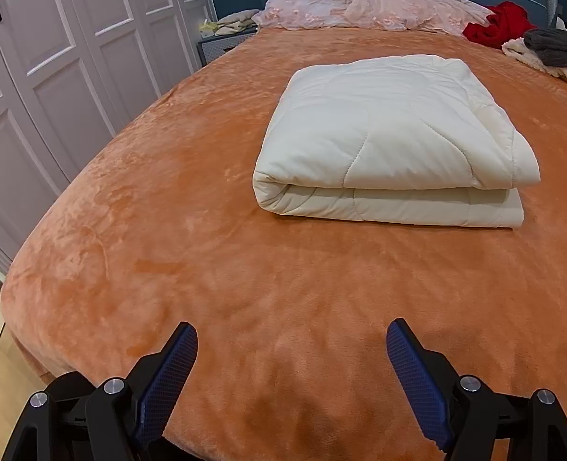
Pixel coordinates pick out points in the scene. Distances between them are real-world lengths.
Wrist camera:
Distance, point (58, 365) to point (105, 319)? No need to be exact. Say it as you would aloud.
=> Eighty-four millimetres
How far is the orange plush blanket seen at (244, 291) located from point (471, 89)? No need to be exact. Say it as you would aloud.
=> Three hundred seven millimetres
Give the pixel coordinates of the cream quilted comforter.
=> (391, 140)
